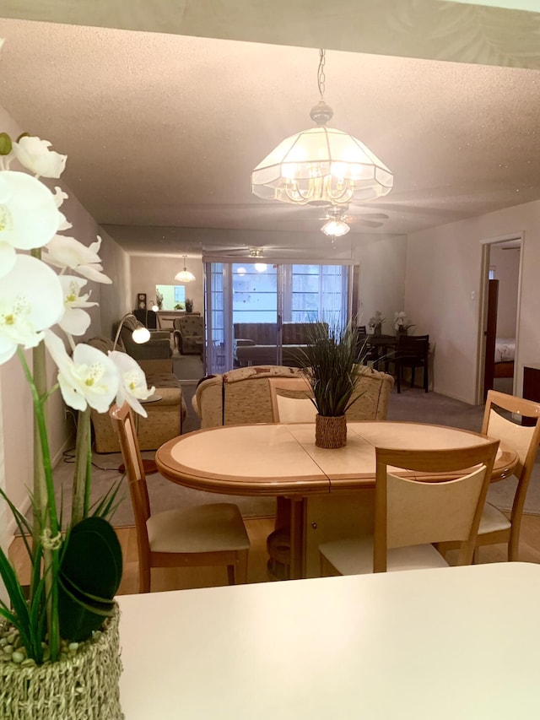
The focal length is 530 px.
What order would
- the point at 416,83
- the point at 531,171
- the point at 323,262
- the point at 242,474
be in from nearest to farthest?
the point at 242,474 < the point at 416,83 < the point at 531,171 < the point at 323,262

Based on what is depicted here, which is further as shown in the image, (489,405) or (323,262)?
(323,262)

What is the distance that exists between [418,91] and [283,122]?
0.84 meters

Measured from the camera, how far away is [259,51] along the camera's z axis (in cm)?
227

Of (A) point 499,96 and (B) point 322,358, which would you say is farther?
(A) point 499,96

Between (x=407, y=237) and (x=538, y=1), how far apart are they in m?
7.61

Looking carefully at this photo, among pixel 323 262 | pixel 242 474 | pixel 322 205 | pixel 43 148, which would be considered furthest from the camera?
pixel 323 262

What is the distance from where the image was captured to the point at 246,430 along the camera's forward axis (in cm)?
245

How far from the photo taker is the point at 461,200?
5480 mm

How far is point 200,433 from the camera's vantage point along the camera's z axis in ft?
7.93

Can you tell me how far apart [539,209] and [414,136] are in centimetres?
281

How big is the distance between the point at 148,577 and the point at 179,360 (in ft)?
29.7

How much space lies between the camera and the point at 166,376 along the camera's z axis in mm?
5953

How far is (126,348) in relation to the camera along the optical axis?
755 cm

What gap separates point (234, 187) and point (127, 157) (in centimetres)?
127

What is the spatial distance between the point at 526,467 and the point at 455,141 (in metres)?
2.30

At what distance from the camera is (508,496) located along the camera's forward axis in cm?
357

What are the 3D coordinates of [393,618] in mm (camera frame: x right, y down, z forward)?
(198, 413, 843)

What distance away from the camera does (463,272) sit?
22.3 ft

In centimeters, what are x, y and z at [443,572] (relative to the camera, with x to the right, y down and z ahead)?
(33, 40, 100)

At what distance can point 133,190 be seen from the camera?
5.19 meters

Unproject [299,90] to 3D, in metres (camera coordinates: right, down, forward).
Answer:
(0.15, -1.38, 2.70)

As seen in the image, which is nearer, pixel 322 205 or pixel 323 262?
pixel 322 205
